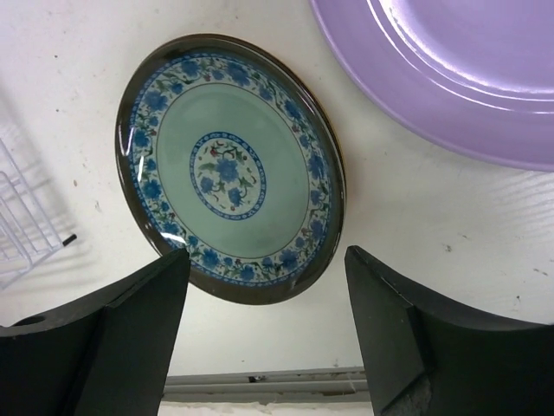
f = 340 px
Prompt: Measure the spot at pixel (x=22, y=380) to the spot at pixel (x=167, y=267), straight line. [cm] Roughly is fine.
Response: around 7 cm

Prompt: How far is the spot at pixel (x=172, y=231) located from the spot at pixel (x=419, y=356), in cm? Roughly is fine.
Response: around 19 cm

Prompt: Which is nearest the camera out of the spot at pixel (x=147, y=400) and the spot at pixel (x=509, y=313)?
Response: the spot at pixel (x=147, y=400)

